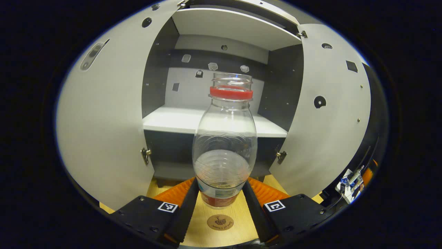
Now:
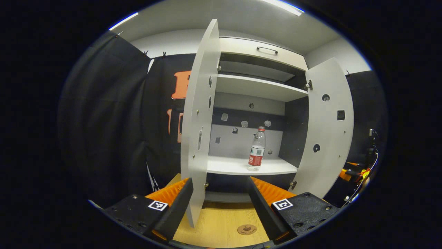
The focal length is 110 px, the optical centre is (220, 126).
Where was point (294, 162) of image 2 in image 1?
[281, 122]
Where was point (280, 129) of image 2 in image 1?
[261, 78]
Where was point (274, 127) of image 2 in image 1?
[253, 75]
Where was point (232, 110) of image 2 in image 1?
[197, 51]
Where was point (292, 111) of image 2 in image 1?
[278, 59]
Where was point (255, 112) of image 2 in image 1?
[228, 55]
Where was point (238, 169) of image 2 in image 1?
[195, 124]
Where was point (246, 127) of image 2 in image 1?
[215, 70]
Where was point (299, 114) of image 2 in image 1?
[289, 61]
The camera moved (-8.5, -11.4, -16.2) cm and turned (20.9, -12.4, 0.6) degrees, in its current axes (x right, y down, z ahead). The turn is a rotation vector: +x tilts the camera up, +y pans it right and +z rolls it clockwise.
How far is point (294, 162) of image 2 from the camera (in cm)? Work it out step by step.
Same point in image 1: (281, 122)
Lens distortion: too large to triangulate
Depth by eye: about 48.1 cm
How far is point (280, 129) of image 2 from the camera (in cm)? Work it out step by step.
Same point in image 1: (261, 78)
Lens distortion: too large to triangulate
Depth by eye: about 68.2 cm
